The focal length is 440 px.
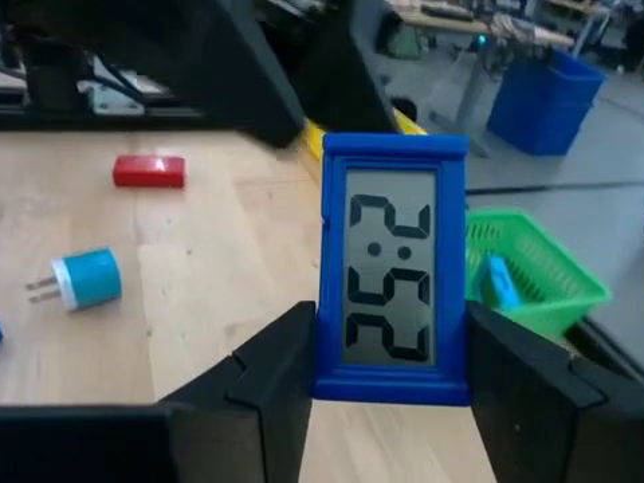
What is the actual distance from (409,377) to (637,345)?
6.129 feet

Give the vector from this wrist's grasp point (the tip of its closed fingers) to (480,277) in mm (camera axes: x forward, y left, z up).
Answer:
(241, -114, -10)

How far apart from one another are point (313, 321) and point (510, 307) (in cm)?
24.8

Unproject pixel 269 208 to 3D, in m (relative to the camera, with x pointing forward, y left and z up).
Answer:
(0.420, 0.050, 0.031)

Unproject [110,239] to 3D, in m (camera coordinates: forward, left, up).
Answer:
(0.351, 0.166, 0.002)

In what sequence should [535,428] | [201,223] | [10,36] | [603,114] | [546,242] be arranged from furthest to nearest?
[603,114] → [10,36] → [201,223] → [546,242] → [535,428]

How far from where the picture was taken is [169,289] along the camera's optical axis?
0.318m

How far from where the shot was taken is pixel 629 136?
350.5 centimetres

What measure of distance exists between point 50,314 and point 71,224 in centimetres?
9.8

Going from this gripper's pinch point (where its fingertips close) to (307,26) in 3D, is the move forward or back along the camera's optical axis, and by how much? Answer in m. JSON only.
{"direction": "forward", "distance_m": 0.072}

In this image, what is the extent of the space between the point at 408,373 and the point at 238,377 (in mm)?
43

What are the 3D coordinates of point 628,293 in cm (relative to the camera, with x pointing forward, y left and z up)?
(178.8, -131.1, -22.1)

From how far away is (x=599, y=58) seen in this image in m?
4.841

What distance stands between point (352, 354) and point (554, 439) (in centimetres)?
4.6

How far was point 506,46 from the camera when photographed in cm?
286.0

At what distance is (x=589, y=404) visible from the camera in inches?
2.25

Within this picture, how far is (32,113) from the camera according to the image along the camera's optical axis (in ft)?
1.508

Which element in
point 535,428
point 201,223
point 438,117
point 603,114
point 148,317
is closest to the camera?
point 535,428

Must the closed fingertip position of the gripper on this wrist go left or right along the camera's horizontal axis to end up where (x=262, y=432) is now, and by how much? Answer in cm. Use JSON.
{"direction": "left", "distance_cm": 2.4}

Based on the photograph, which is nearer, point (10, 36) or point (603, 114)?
point (10, 36)

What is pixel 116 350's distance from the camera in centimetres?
27.0

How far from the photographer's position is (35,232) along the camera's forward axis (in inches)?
13.52

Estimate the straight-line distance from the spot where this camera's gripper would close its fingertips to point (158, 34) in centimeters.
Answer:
9.8

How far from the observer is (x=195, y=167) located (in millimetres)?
461

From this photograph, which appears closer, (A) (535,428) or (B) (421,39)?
(A) (535,428)

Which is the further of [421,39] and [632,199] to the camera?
[421,39]

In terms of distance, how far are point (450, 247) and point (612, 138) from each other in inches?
161.33
